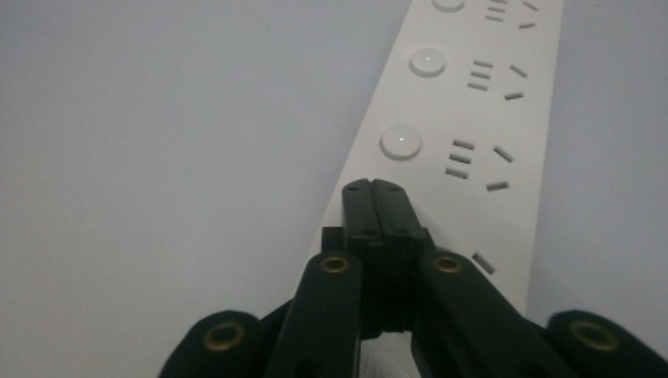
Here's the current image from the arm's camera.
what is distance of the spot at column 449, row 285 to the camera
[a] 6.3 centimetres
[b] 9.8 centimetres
a
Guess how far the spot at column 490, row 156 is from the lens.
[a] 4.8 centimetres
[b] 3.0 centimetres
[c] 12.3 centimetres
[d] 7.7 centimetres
c
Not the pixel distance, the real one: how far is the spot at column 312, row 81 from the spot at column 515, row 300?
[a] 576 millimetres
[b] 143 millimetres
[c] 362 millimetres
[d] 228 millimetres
b
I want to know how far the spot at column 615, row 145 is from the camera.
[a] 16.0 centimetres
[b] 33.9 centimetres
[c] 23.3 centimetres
a
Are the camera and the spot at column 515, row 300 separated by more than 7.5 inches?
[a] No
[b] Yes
a
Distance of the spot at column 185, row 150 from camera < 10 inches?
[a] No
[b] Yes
b
